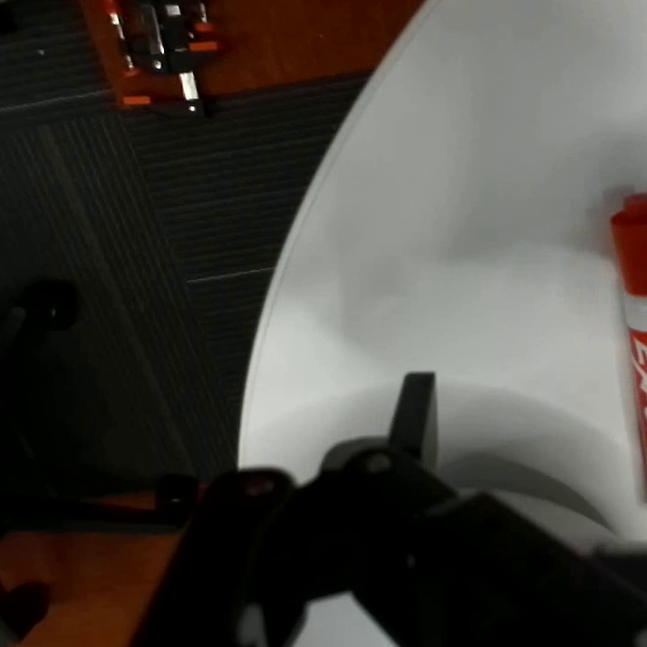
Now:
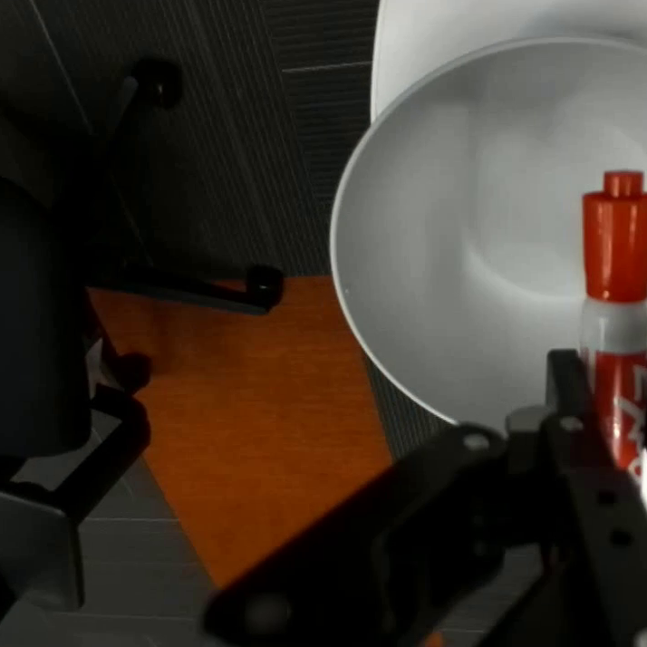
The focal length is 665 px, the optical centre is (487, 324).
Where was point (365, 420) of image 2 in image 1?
hidden
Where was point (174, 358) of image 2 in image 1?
[77, 582]
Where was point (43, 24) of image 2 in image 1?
out of view
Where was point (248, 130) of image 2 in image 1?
[153, 341]
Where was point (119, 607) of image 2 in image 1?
out of view
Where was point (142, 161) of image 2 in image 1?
[36, 381]
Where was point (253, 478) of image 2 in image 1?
out of view
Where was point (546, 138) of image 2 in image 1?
hidden
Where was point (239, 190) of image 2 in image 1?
[145, 401]
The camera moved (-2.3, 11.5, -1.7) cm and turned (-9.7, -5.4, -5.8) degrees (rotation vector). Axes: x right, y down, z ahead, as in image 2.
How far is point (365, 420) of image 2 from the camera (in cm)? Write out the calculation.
In image 1: hidden, so can't triangulate
Estimated depth ≈ 137.7 cm
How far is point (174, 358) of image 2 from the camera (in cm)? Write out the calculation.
In image 1: (77, 582)
Lens distortion: small
With the camera's turn undone = (77, 582) rotated by (9.7, 5.4, 5.8) degrees = (158, 415)
Parallax in y = 415 - 358 = 57 px
Pixels from centre = 415 - 324 = 91 px
Depth = (focal length * move down - pixels from centre * move ahead) / parallax = (665 * 11.5 - 91 * (-1.7)) / 57 = (7647.5 - (-154.7)) / 57 = 7802.2 / 57 = 136.9 cm
